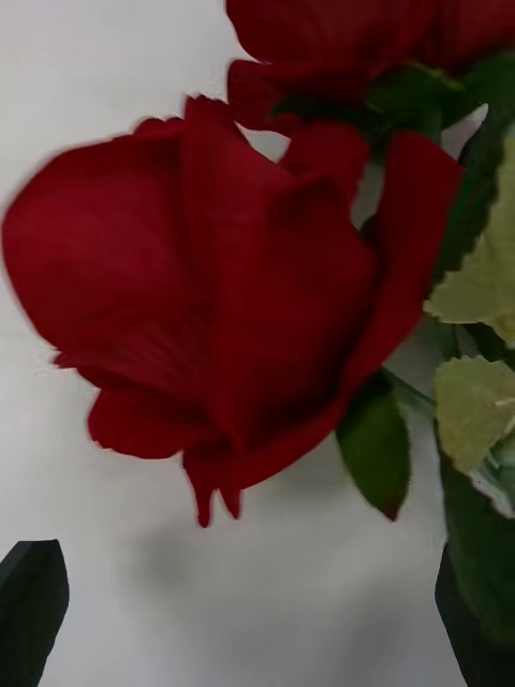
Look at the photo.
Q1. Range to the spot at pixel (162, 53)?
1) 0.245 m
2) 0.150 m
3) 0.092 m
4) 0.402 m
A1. 2) 0.150 m

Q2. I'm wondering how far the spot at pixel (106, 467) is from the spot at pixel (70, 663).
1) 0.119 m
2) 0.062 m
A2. 2) 0.062 m

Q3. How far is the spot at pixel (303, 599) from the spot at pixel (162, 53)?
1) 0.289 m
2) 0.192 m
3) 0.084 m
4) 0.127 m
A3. 2) 0.192 m

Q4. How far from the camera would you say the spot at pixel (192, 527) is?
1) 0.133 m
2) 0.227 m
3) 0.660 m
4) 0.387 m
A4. 1) 0.133 m

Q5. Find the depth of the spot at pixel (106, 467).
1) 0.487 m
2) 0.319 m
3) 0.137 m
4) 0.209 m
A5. 3) 0.137 m

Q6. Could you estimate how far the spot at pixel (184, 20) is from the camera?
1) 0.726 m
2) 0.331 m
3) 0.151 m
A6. 3) 0.151 m

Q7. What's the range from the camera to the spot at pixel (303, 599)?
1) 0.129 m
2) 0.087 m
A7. 1) 0.129 m

